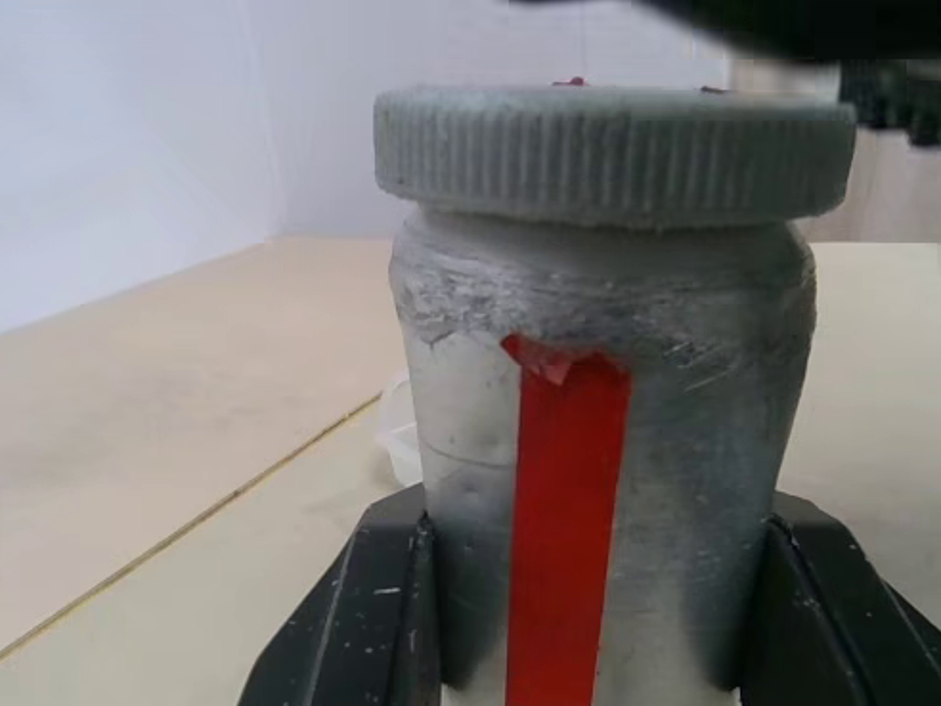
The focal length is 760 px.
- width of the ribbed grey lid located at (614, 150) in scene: 0.011 metres
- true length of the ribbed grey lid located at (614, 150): 0.042 metres
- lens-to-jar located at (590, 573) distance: 0.072 metres
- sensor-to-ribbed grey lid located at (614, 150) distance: 0.058 metres
